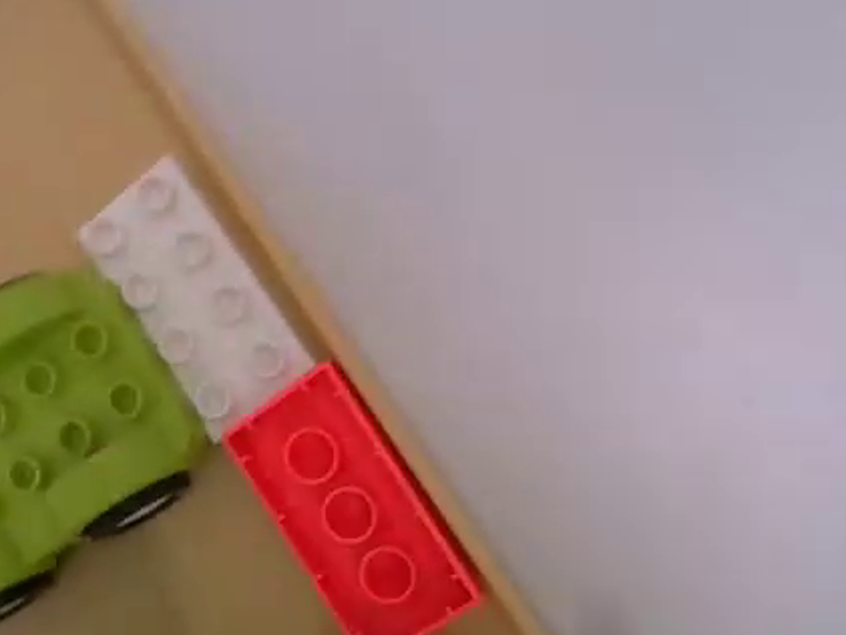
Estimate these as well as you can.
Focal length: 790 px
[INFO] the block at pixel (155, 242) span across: 30 mm
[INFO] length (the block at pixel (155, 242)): 63 mm
